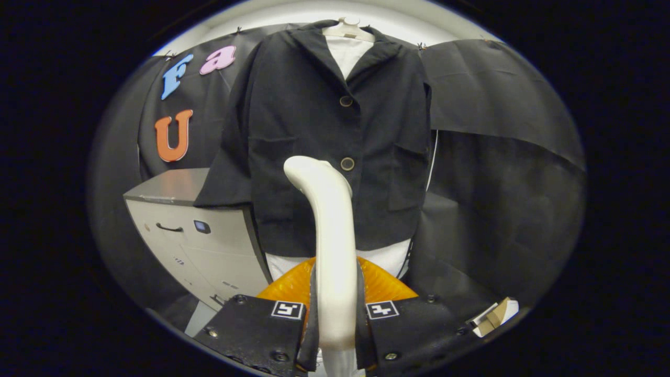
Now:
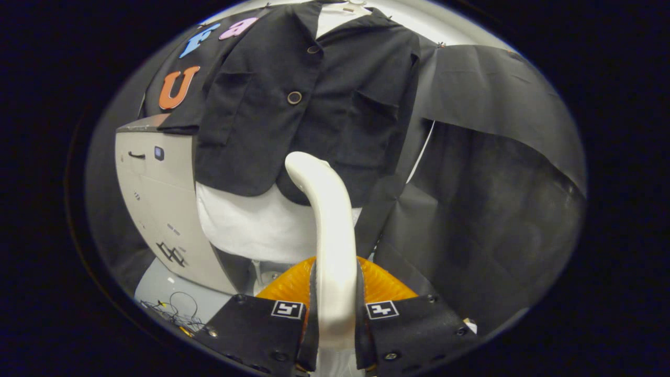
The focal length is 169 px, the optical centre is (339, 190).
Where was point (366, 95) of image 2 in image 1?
[404, 146]
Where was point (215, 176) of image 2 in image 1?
[289, 247]
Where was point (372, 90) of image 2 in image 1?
[406, 138]
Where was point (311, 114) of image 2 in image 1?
[364, 176]
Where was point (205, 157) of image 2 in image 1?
[273, 232]
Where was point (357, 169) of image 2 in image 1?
[404, 212]
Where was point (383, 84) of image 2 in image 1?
[413, 129]
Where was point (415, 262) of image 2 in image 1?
[450, 259]
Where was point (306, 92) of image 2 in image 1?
[358, 157]
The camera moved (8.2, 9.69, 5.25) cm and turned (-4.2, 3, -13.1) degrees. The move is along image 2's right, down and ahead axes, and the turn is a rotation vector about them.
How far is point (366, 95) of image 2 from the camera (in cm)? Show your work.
Same point in image 1: (404, 146)
Lens distortion: too large to triangulate
Depth by eye ≈ 24.3 cm
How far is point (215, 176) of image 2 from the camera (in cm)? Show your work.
Same point in image 1: (289, 247)
Lens distortion: too large to triangulate
Depth by eye ≈ 22.3 cm
